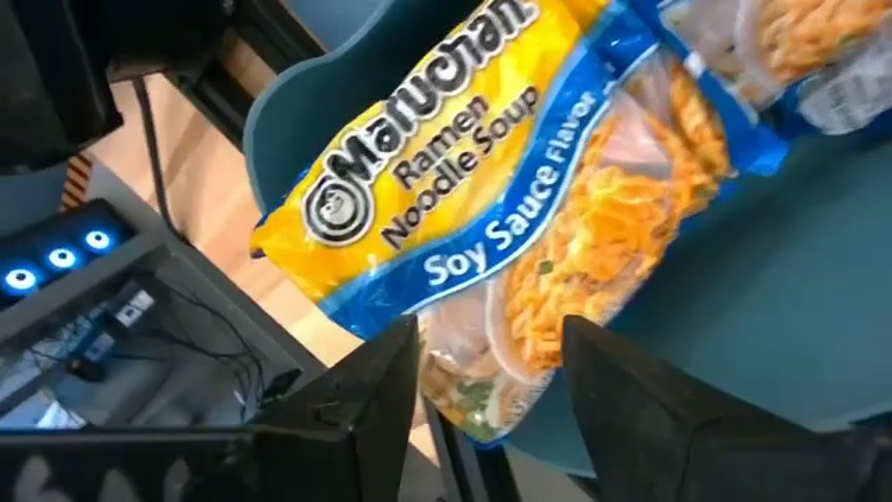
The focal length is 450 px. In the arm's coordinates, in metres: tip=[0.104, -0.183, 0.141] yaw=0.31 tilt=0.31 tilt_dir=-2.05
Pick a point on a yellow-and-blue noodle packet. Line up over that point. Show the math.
Yellow-and-blue noodle packet: pixel (481, 214)
Going straight down, the gripper lands at: (511, 245)
Offset right in the image ≈ -0.011 m
Offset up in the image ≈ 0.009 m
Image right, in the arm's axes = (cos(yaw), sin(yaw)) = (cos(0.31), sin(0.31)) = (0.952, 0.305)
Image up, in the arm's axes = (-sin(yaw), cos(yaw)) = (-0.305, 0.952)
Move = offset right · image right + offset up · image up = -0.011 · (0.952, 0.305) + 0.009 · (-0.305, 0.952) = (-0.013, 0.005) m
Target = tip + move = (0.104, -0.183) + (-0.013, 0.005) = (0.091, -0.178) m
Distance to move = √((-0.013)² + 0.005²) = 0.014 m
Lined up before the move (within 0.02 m)? 0.014 < 0.02, so yes
